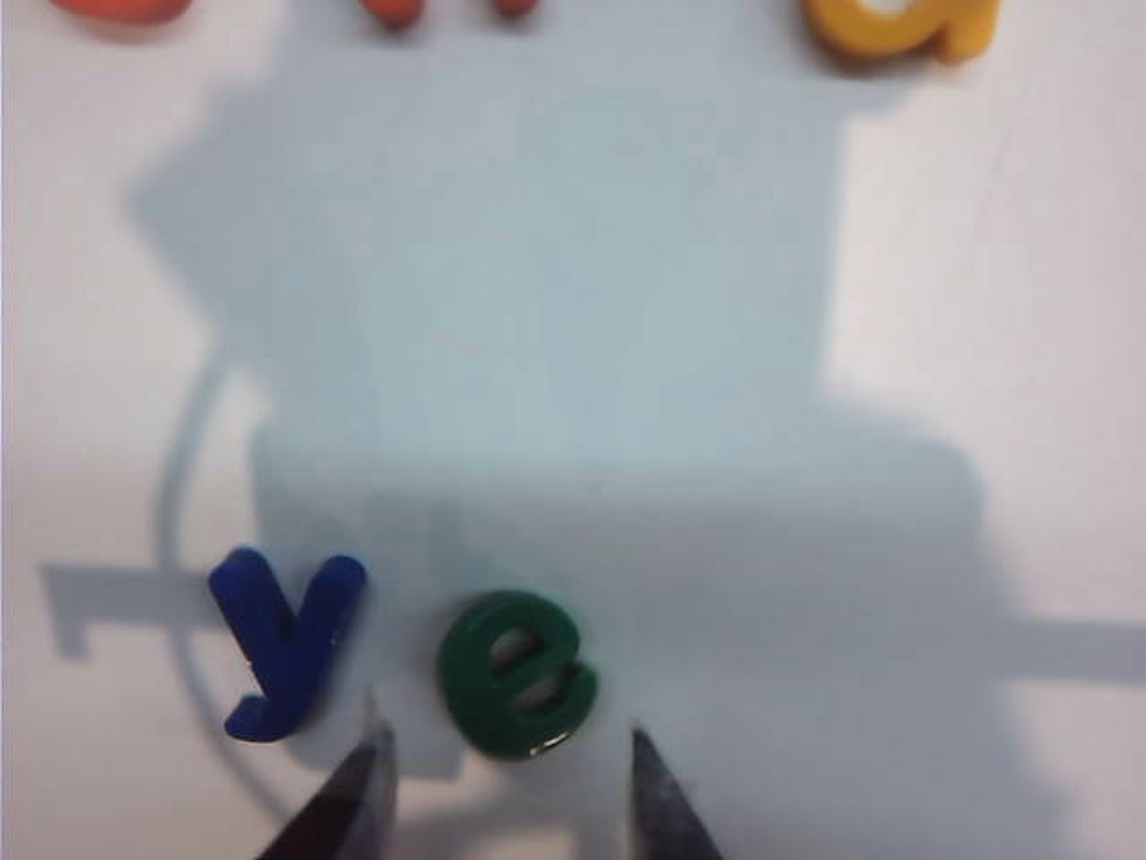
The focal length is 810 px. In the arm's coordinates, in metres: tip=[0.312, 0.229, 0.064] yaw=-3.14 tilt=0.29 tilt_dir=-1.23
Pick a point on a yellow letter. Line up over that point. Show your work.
Yellow letter: pixel (960, 25)
Where the gripper would land: (546, 619)
Gap right in the picture ≈ 0.048 m
Gap up in the picture ≈ 0.082 m
Picture right, in the arm's axes = (cos(yaw), sin(yaw)) = (cos(-3.14), sin(-3.14)) = (-1.000, -0.002)
Picture up, in the arm's axes = (-sin(yaw), cos(yaw)) = (0.002, -1.000)
Move = gap right × picture right + gap up × picture up = 0.048 × (-1.000, -0.002) + 0.082 × (0.002, -1.000) = (-0.048, -0.082) m
New position = tip + move = (0.312, 0.229) + (-0.048, -0.082) = (0.264, 0.147) m
Length of the move = √((-0.048)² + (-0.082)²) = 0.095 m
Lined up to begin with (within 0.02 m)? 0.095 ≥ 0.02, so no
